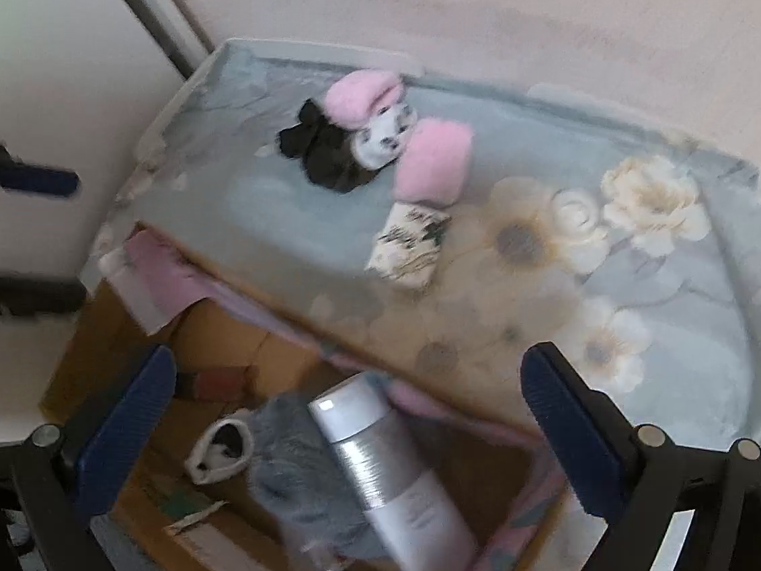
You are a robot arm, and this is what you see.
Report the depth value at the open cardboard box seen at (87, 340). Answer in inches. 10.8 inches
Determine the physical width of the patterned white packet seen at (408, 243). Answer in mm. 51 millimeters
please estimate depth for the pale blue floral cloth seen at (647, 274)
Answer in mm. 242 millimeters
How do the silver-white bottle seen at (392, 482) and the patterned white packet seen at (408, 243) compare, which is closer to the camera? The silver-white bottle
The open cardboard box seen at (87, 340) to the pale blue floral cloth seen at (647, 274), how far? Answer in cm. 43.0 centimeters
